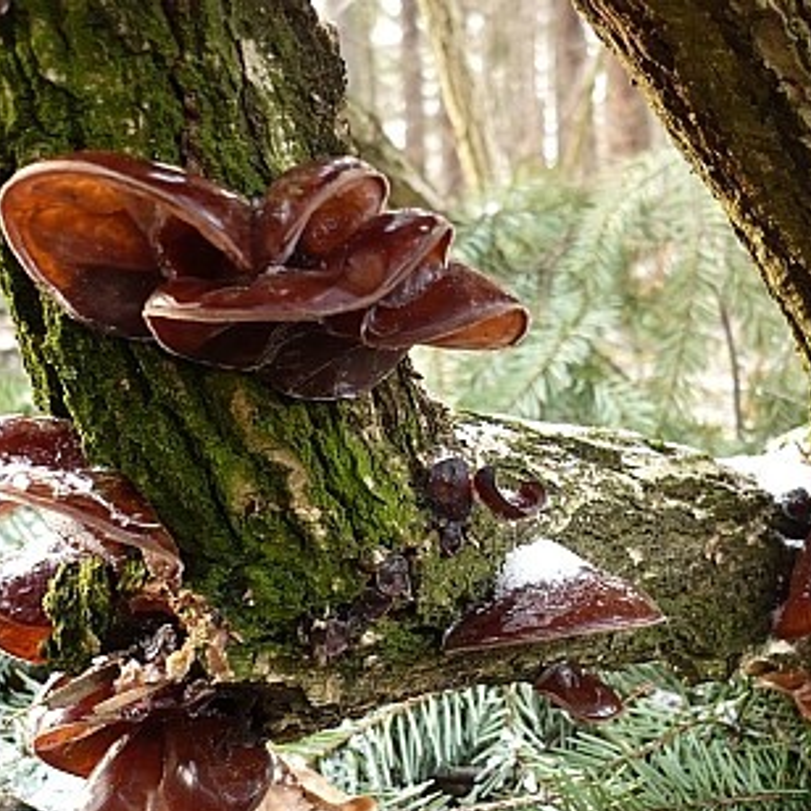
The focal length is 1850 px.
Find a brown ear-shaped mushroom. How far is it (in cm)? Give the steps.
Position in the image: (312, 285)
Edges: (151, 325), (448, 238)
Span in pixels = sqrt((448 - 151)^2 + (325 - 238)^2) = 309 px
Actual span: about 7.4 cm
Depth = focal length * actual span / span in pixels = 1850 * 7.4 / 309 = 44.3 cm
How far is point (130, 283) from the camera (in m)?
0.455
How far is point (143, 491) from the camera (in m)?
0.485
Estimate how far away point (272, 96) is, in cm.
47.3
